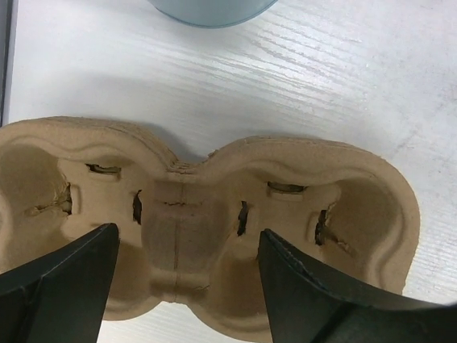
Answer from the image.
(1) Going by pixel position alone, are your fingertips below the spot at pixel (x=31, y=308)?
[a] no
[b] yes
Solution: a
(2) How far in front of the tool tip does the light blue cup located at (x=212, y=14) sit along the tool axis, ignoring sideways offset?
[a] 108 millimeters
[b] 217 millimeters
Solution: a
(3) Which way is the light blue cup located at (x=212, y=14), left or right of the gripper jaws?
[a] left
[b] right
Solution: b
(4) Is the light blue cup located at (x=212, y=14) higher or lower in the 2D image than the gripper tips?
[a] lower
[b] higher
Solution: b
